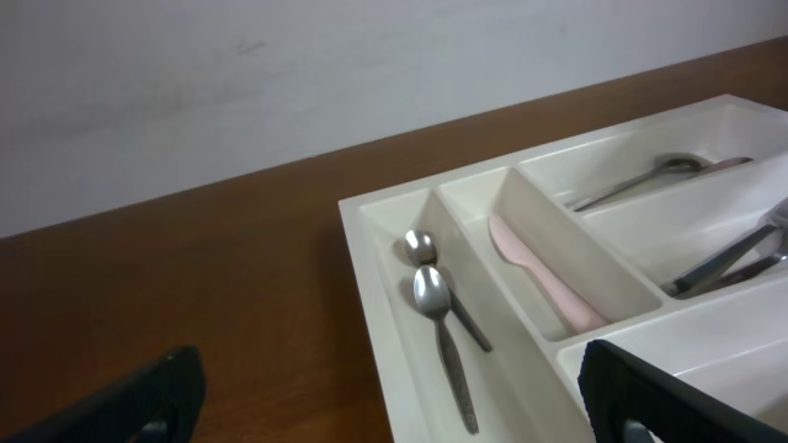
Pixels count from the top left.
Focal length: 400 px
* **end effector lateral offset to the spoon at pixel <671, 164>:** 0.28 m right.
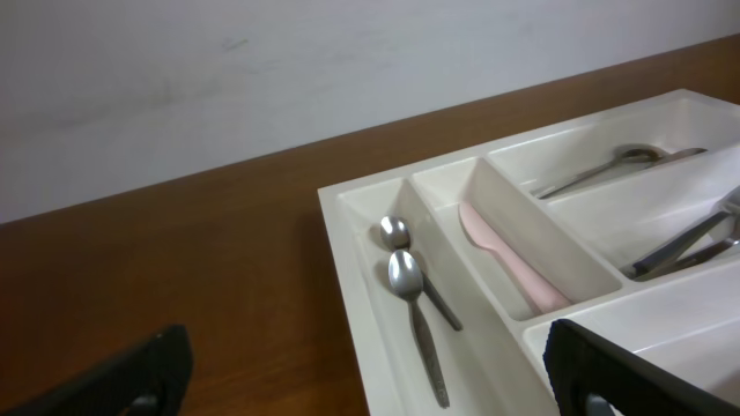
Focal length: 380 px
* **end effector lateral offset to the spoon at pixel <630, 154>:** 0.28 m right.
